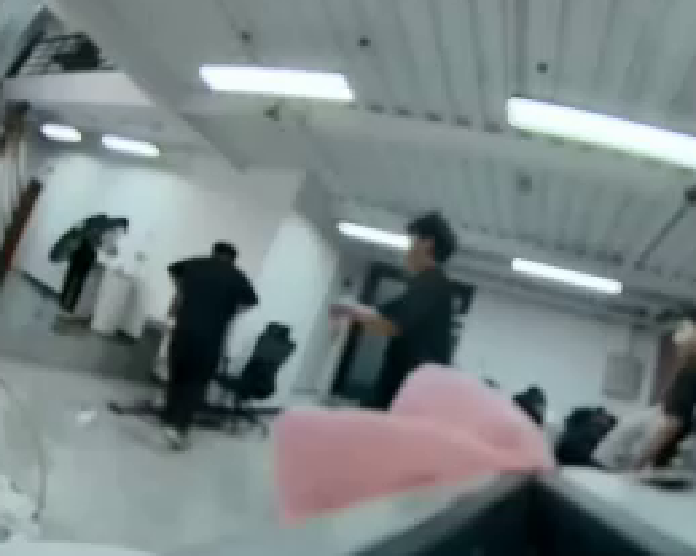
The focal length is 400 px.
Q1. What's the front-to-back distance from the pink cloth at (409, 439) to the point at (154, 363), relative to the camera?
A. 1.57 metres
B. 0.96 metres
C. 4.22 metres
D. 2.58 metres
A1. C

Q2. how far away is the point at (178, 38) from the camera in this shot
A. 14.22 metres
B. 3.27 metres
C. 6.82 metres
A2. B

Q3. Straight-line distance, the pink cloth at (409, 439) to the point at (227, 41)?
A. 1.12 metres
B. 0.62 metres
C. 3.62 metres
D. 2.02 metres
A3. C

Q4. Relative to the camera, is the point at (259, 149) farther off than the point at (608, 119)?
A. No
B. Yes
A4. B

Q5. Which one's further back, the point at (227, 41) or the point at (350, 12)?
A. the point at (350, 12)
B. the point at (227, 41)
A5. B

Q6. what is distance between the point at (592, 304) and the point at (350, 12)
A. 6.07 metres
B. 4.00 metres
A6. B

Q7. Estimate the real-world distance between the point at (608, 119) and the point at (154, 363).
A. 8.40 metres
B. 4.53 metres
C. 15.56 metres
A7. B

